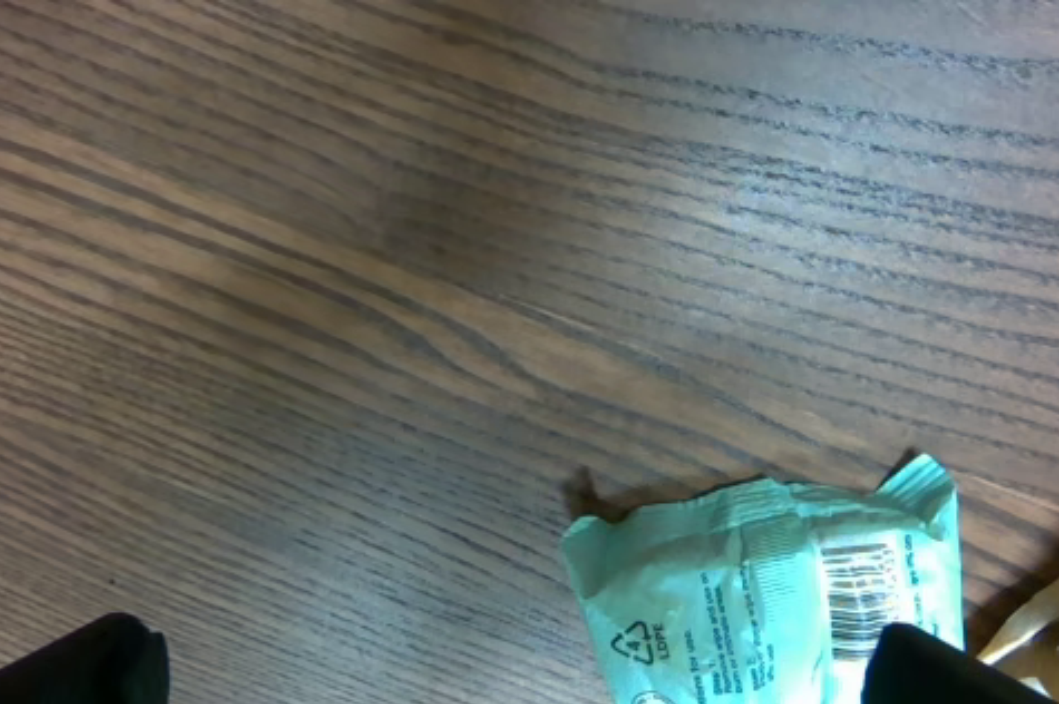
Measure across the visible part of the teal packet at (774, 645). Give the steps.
Physical span ≈ 7.3 cm
Opposite edges: (602, 670), (959, 619)
Span in the image = √((959 - 602)² + (670 - 619)²) = 361 px
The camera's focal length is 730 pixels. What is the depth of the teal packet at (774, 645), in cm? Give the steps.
Distance = focal length · physical span / span in the image = 730 · 7.3 / 361 = 14.8 cm
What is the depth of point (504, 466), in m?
0.167
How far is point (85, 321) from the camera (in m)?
0.169
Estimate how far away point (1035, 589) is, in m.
0.160
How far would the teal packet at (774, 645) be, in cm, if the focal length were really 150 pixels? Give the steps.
Distance = focal length · physical span / span in the image = 150 · 7.3 / 361 = 3.0 cm
